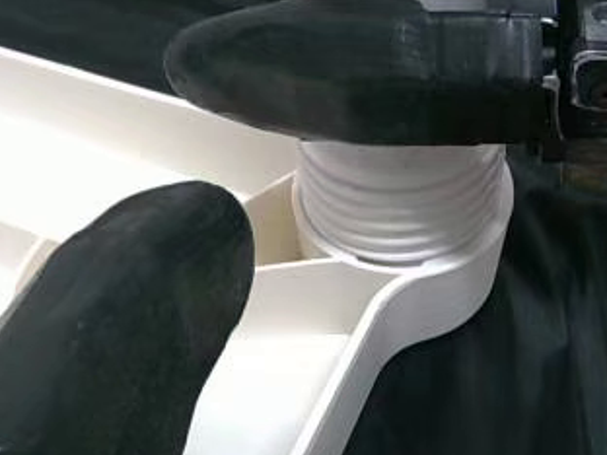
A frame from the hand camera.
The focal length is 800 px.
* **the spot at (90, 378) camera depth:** 2.6 inches
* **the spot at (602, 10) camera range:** 4.6 inches
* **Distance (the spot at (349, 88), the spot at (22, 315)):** 2.8 inches
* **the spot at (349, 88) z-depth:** 5.0 inches
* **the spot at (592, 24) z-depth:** 4.6 inches
